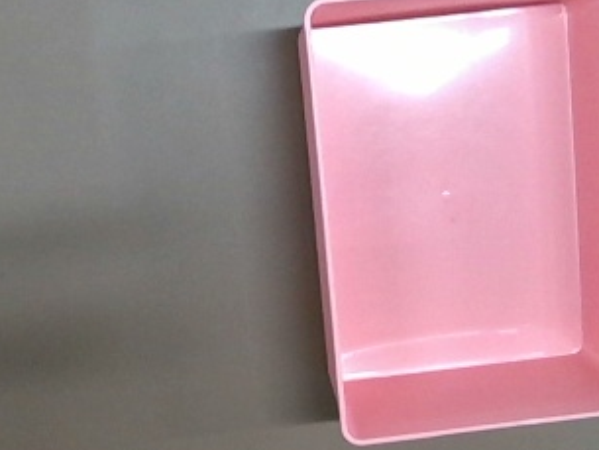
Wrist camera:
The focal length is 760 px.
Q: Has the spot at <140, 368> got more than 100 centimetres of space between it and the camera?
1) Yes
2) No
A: 2
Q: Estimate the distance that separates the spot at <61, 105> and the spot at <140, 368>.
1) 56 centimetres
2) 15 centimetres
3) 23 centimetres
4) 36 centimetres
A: 3
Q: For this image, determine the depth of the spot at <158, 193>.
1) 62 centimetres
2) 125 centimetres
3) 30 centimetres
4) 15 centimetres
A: 1
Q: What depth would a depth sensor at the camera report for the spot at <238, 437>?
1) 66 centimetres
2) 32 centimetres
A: 1
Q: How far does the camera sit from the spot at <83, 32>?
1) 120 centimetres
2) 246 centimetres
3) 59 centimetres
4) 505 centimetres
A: 3
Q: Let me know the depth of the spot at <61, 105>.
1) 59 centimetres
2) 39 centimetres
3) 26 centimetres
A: 1
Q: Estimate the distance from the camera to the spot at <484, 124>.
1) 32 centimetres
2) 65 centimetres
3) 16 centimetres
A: 2
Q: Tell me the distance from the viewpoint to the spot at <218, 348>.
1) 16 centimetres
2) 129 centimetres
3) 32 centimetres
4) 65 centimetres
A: 4
